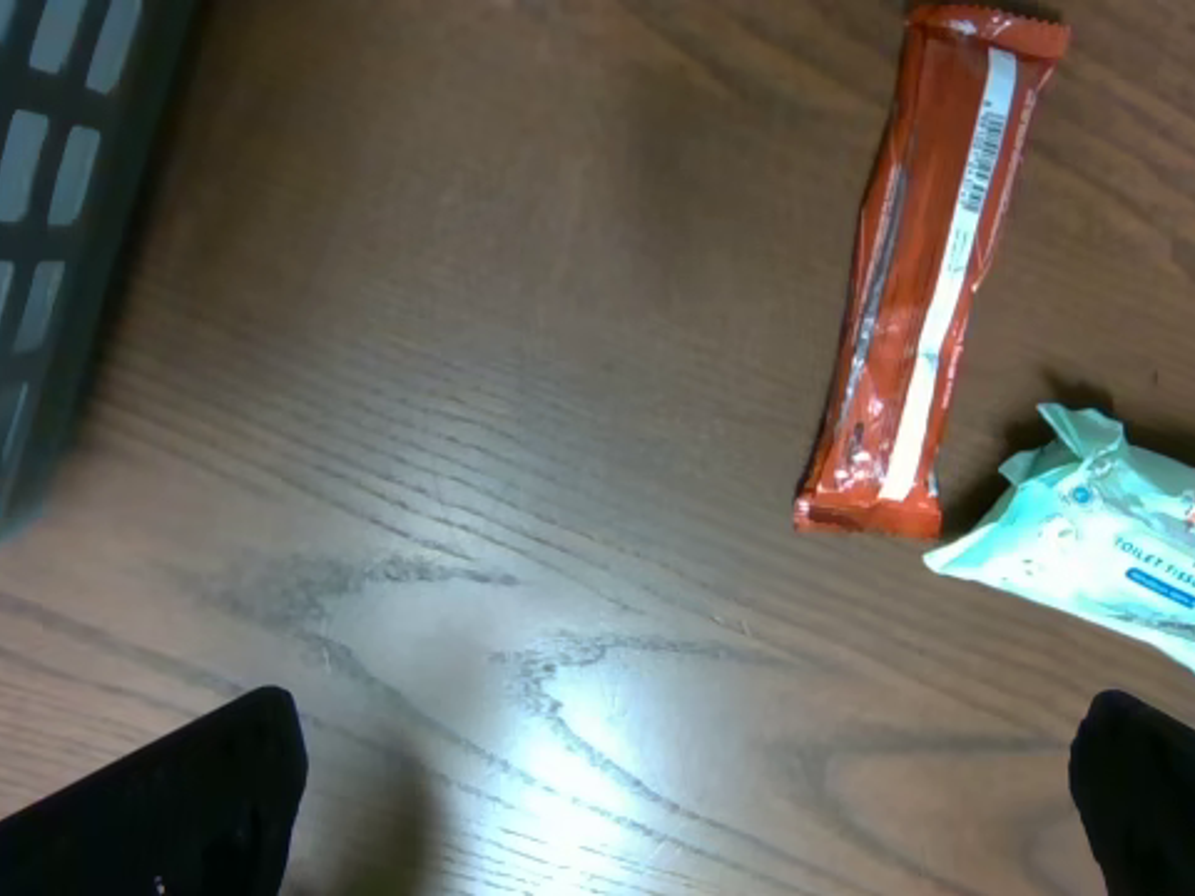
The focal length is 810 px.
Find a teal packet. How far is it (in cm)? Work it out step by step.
Position in the image: (1131, 538)
Endpoints: (1094, 621), (1168, 458)
Apparent size = √((1168 − 1094)² + (621 − 458)²) = 179 px
True size ≈ 6.3 cm
Distance = focal length × true size ÷ apparent size = 810 × 6.3 ÷ 179 = 28.5 cm
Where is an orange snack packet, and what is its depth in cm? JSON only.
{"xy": [982, 53], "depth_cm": 25.3}
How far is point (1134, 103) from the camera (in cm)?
27.5
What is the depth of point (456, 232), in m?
0.27
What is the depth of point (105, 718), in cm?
29.2
